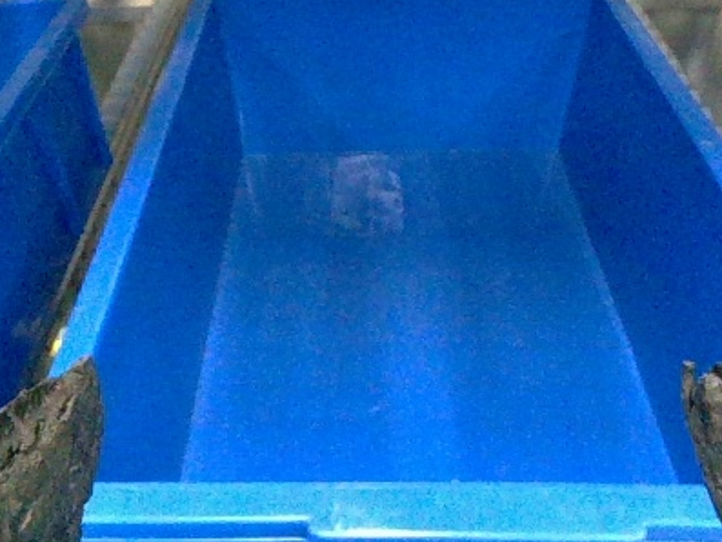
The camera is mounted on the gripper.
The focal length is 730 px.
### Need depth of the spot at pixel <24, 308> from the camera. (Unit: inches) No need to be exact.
20in

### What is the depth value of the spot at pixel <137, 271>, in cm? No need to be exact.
39cm

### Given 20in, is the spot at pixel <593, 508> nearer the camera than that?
Yep

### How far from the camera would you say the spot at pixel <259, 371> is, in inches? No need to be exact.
21in

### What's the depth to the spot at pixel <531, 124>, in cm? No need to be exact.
71cm

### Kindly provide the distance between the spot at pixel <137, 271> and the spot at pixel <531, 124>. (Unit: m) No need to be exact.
0.45m

